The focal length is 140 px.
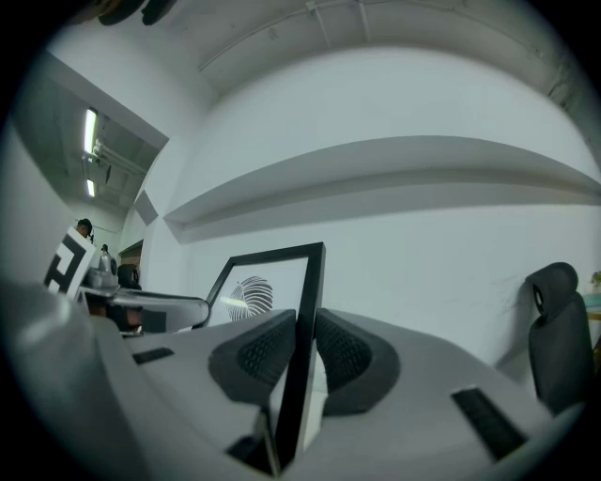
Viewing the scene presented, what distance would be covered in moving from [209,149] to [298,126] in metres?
0.54

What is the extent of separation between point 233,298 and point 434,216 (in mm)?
554

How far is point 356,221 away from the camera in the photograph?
0.44 meters

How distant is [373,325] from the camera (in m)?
0.07

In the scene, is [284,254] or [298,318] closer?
[298,318]

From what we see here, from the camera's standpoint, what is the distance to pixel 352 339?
0.07m

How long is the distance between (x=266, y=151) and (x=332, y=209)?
304 millimetres

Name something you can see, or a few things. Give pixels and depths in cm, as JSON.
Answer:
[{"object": "rail", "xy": [307, 281], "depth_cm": 13.1}]

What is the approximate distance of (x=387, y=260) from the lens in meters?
0.38

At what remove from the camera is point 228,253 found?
603 millimetres

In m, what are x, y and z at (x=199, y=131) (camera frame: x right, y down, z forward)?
(-0.790, -0.814, 0.775)

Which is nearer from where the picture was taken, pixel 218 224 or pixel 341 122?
pixel 341 122

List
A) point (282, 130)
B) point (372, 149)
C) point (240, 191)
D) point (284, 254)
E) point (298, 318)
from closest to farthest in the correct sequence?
point (298, 318) → point (284, 254) → point (372, 149) → point (282, 130) → point (240, 191)

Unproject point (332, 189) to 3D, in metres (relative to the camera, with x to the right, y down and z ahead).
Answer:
(0.107, -0.179, 0.498)

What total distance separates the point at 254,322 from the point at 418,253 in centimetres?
45.9

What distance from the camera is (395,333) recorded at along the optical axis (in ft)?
0.20

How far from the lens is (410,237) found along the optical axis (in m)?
0.37

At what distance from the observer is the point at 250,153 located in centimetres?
46.1
